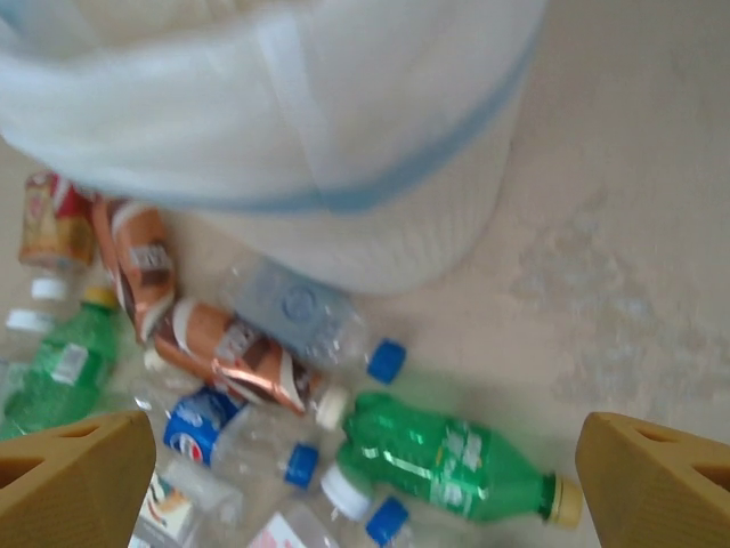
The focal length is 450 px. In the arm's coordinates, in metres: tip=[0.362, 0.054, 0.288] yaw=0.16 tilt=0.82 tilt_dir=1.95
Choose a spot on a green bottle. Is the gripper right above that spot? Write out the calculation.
Green bottle: pixel (456, 457)
Where the gripper would land: (443, 427)
Offset right in the picture: about 0.008 m
Offset up in the picture: about -0.018 m
Picture right, in the arm's axes = (cos(yaw), sin(yaw)) = (cos(0.16), sin(0.16)) = (0.987, 0.159)
Picture up, in the arm's axes = (-sin(yaw), cos(yaw)) = (-0.159, 0.987)
Move = offset right * picture right + offset up * picture up = 0.008 * (0.987, 0.159) + (-0.018) * (-0.159, 0.987) = (0.011, -0.016) m
New position = tip + move = (0.362, 0.054) + (0.011, -0.016) = (0.373, 0.038) m
Distance to move = sqrt(0.011^2 + (-0.016)^2) = 0.019 m
Lined up (within 0.02 m)? 0.019 < 0.02, so yes
